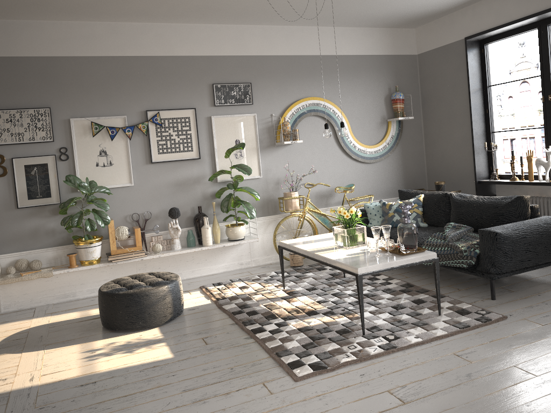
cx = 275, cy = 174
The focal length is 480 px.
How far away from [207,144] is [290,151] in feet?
3.58

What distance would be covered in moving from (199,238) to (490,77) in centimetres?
417

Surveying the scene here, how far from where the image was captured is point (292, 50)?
6.16m

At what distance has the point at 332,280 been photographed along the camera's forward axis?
489 cm

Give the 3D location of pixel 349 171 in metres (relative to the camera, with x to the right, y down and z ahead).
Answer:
(1.01, -0.04, 6.50)

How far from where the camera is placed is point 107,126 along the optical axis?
527cm

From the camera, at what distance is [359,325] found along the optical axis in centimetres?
362

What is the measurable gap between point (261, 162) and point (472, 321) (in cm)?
323

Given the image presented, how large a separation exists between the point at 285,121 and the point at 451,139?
2.32 m

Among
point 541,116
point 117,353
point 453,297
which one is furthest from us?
point 541,116

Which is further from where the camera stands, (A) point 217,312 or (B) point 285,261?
(B) point 285,261

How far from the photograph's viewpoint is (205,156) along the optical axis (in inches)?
225

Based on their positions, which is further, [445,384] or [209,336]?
[209,336]

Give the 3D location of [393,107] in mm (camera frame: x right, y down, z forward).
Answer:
(1648, -936, 6674)

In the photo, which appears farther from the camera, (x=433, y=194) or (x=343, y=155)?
(x=343, y=155)

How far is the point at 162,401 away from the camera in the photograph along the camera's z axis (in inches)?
109

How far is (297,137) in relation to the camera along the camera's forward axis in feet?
20.3

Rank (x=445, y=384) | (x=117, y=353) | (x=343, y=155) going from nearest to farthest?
(x=445, y=384)
(x=117, y=353)
(x=343, y=155)

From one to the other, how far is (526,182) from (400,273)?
1.89 meters

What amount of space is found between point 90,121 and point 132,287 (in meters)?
2.06

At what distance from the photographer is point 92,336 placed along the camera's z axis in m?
3.95

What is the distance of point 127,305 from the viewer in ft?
12.9

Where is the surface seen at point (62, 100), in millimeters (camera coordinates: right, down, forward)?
(-2286, -786, 5113)
